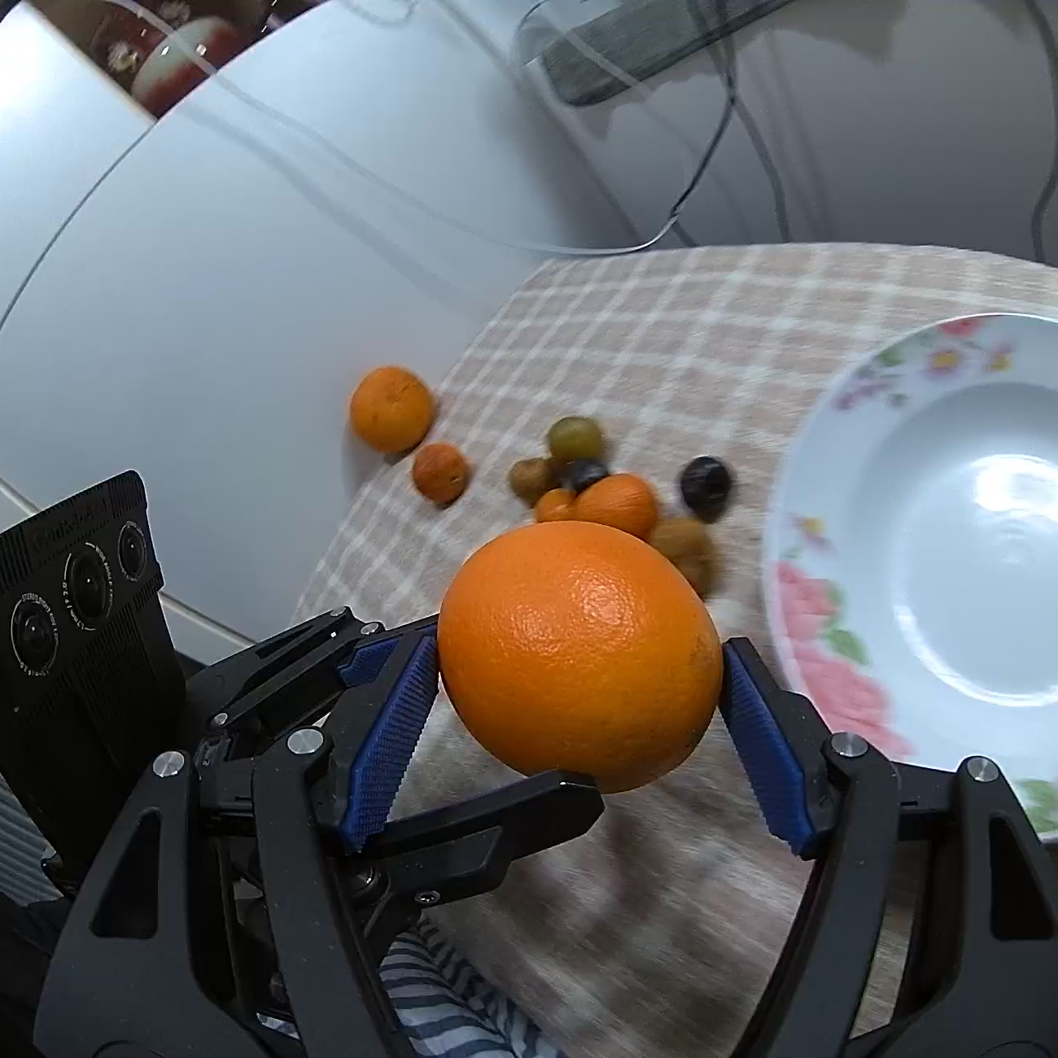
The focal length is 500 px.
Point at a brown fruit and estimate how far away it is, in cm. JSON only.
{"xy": [439, 472], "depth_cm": 31.1}
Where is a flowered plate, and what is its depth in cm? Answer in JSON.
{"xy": [990, 548], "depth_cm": 12.5}
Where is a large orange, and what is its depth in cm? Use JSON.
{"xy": [579, 652], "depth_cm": 9.1}
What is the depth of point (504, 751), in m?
0.095
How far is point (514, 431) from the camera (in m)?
0.330
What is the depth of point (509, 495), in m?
0.296
